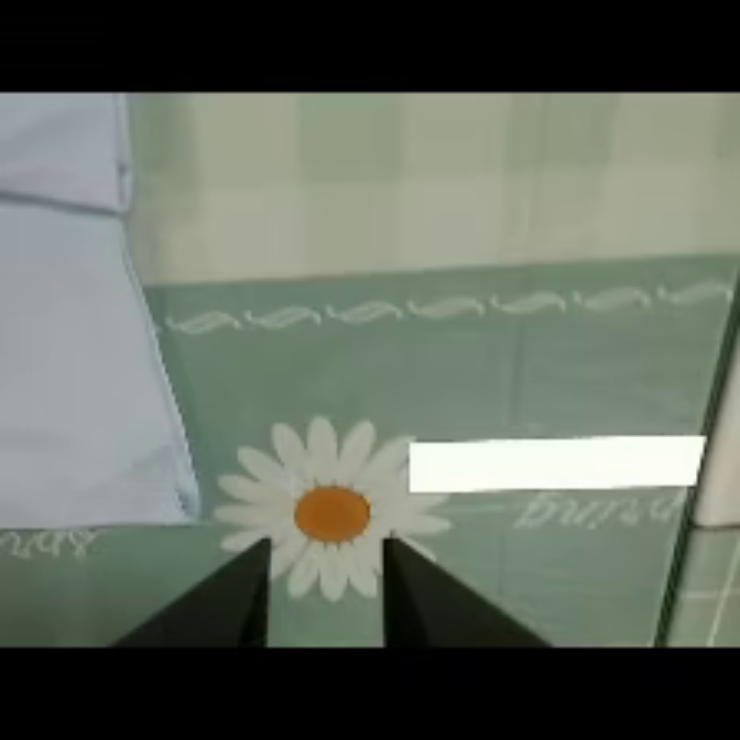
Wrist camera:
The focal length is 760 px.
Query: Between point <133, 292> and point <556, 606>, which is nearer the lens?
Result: point <133, 292>
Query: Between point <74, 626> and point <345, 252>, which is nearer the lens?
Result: point <345, 252>
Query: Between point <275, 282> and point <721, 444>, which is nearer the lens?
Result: point <275, 282>
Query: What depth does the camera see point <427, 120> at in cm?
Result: 31.6 cm
